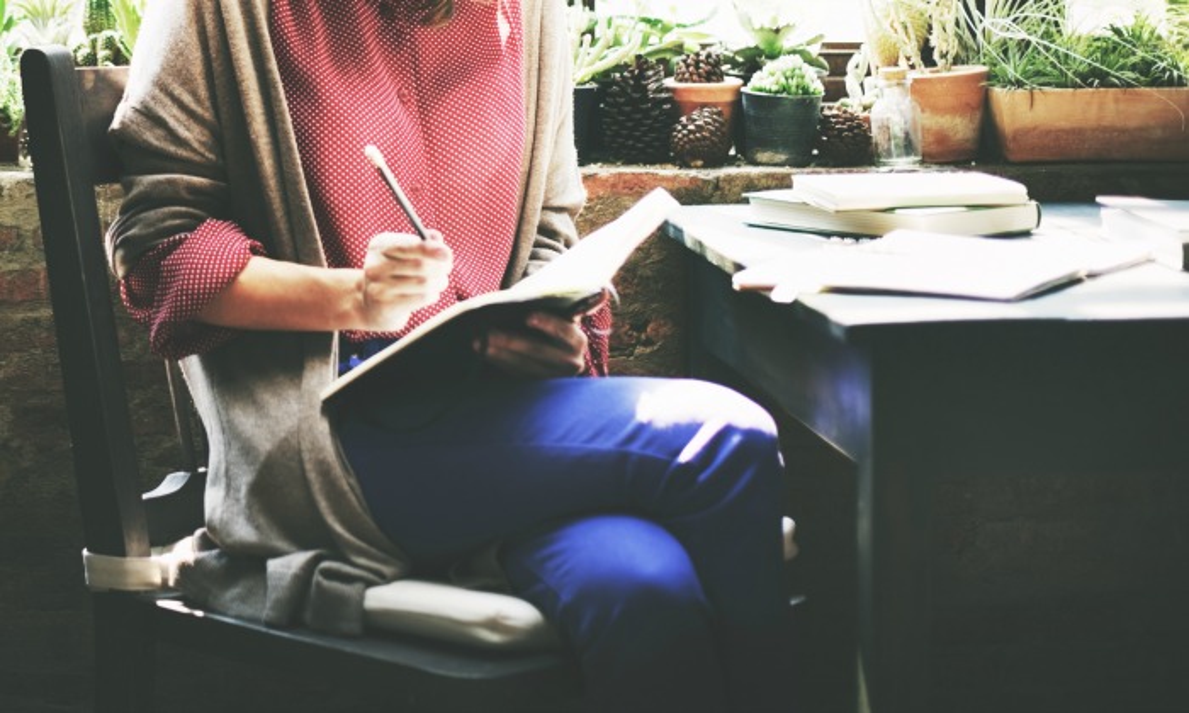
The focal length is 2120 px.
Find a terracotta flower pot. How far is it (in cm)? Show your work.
Pixel: (950, 112)
Endpoints: (946, 162), (955, 67)
Apparent span = sqrt((955 - 946)^2 + (162 - 67)^2) = 95 px
True span ≈ 9.2 cm
Distance from the camera = focal length * true span / apparent span = 2120 * 9.2 / 95 = 205.3 cm
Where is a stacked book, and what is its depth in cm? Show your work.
Pixel: (895, 202)
Endpoints: (749, 206), (1038, 206)
Apparent span = 1038 - 749 = 289 px
True span ≈ 23.8 cm
Distance from the camera = focal length * true span / apparent span = 2120 * 23.8 / 289 = 174.6 cm
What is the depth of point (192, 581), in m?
1.553
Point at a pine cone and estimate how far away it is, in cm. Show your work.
Pixel: (639, 114)
Endpoints: (636, 162), (641, 55)
Apparent span = sqrt((641 - 636)^2 + (162 - 55)^2) = 107 px
True span ≈ 10.5 cm
Distance from the camera = focal length * true span / apparent span = 2120 * 10.5 / 107 = 208.0 cm
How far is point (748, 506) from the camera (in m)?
1.494
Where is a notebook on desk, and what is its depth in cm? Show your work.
Pixel: (940, 265)
Endpoints: (732, 279), (1150, 258)
Apparent span = sqrt((1150 - 732)^2 + (279 - 258)^2) = 419 px
True span ≈ 30.9 cm
Distance from the camera = focal length * true span / apparent span = 2120 * 30.9 / 419 = 156.3 cm
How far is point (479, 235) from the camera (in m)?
1.725
